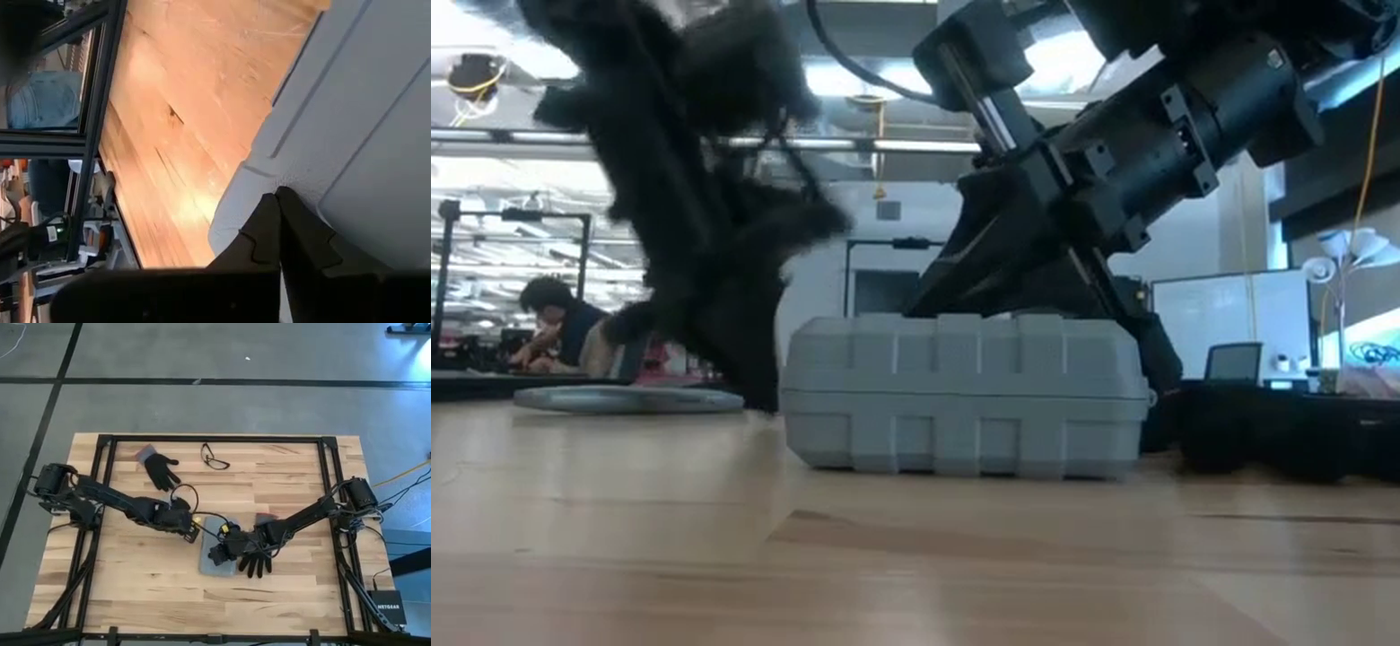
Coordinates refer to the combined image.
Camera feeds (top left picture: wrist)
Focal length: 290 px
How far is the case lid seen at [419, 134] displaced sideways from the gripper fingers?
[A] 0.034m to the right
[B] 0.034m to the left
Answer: [A] 0.034m to the right
